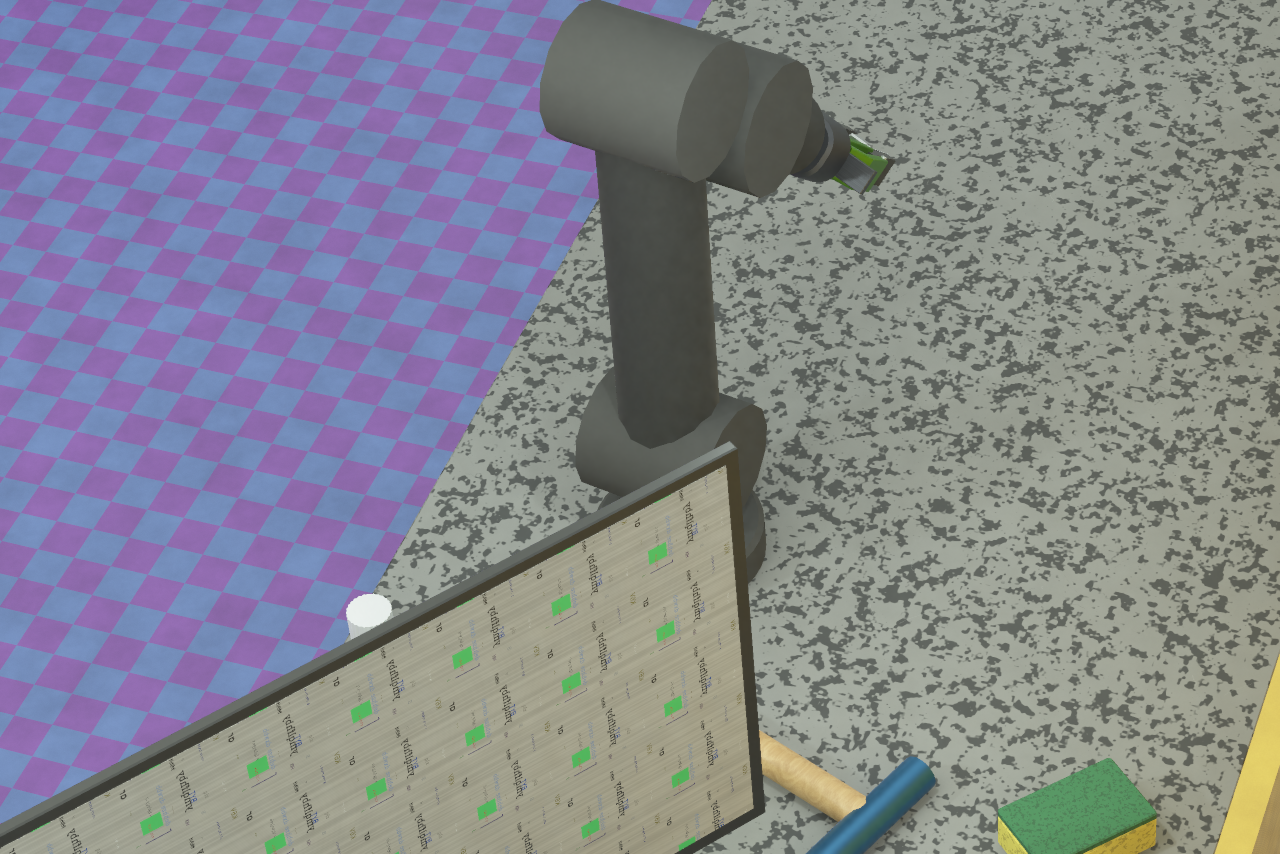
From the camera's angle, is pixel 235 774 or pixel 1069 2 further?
pixel 1069 2

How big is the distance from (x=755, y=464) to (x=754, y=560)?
75 mm

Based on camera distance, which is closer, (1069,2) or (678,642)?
(678,642)

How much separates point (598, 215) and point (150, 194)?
4.094ft

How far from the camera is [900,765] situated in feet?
7.957

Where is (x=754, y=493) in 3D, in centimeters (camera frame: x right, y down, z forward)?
(8.5, 4.9, 261.3)

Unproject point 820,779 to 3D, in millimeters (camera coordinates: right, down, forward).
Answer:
(124, 242, 2419)

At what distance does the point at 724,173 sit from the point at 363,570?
1.284 m

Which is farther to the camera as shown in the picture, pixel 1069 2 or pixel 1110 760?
pixel 1069 2

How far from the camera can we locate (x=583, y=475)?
2543 mm

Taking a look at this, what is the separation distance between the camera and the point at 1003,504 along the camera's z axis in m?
2.631

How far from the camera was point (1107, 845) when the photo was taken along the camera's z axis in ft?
7.737

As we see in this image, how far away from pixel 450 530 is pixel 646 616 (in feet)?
1.973

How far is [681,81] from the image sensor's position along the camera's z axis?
226.5 centimetres

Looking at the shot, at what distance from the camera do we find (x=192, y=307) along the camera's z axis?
12.749ft

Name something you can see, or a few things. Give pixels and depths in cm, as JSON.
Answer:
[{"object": "sponge", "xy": [1080, 816], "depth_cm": 236.7}]

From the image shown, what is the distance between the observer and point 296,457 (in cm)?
370.2

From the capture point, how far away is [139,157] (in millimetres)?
4082
